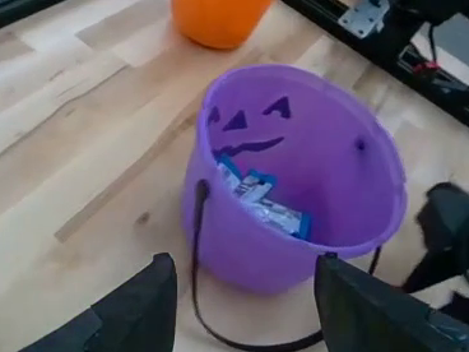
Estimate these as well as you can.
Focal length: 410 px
**Question:** Depth reading at the purple bucket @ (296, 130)? Tell me briefly.
**Answer:** About 40.6 centimeters.

**Question:** Is the purple bucket located on the left relative to the gripper in this image?
**Answer:** no

